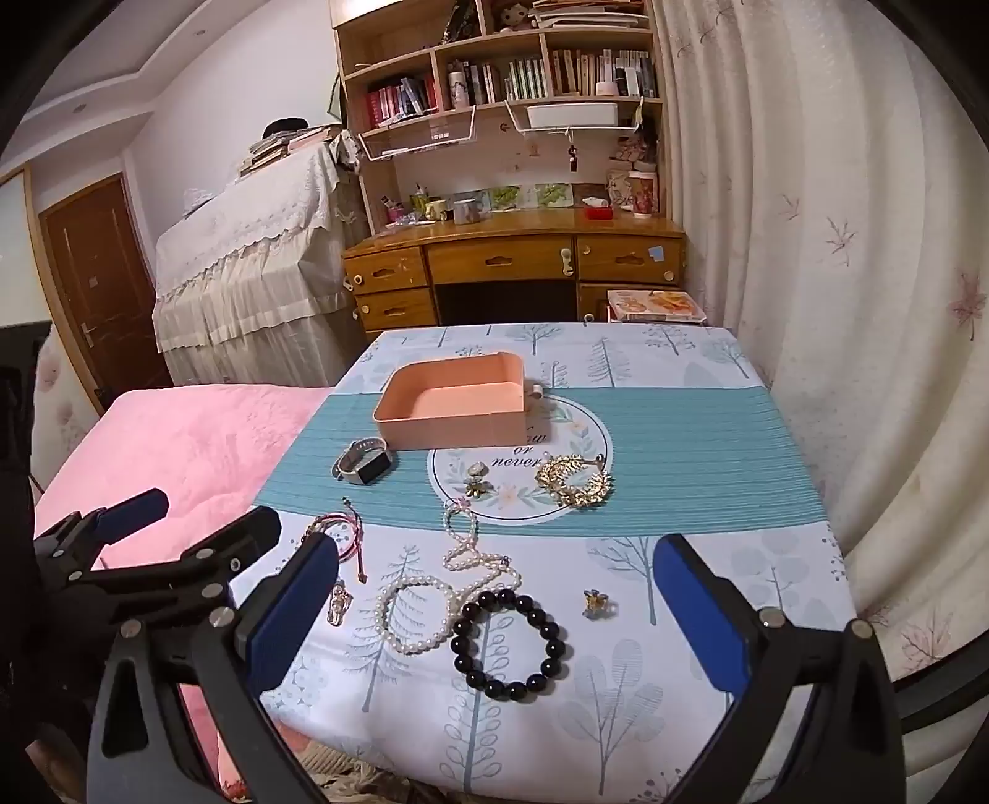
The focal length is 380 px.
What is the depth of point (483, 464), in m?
0.40
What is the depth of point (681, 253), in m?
0.98
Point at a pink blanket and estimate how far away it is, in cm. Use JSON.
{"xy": [207, 444], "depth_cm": 73.5}
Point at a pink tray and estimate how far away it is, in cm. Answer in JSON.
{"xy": [451, 403], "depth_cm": 49.9}
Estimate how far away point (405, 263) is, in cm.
120.4
